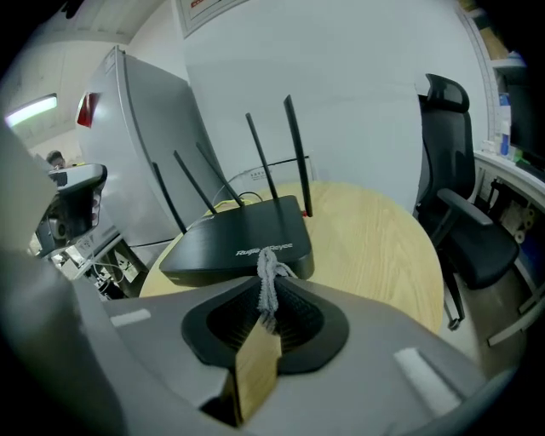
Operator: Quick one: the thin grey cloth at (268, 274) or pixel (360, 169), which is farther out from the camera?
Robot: pixel (360, 169)
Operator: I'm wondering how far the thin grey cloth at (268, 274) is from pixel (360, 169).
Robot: 0.492 meters
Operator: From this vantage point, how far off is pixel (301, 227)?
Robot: 0.158 meters
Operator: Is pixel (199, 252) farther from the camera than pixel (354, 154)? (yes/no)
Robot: no
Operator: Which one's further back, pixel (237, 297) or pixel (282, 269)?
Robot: pixel (282, 269)
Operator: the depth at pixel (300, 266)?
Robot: 0.121 meters
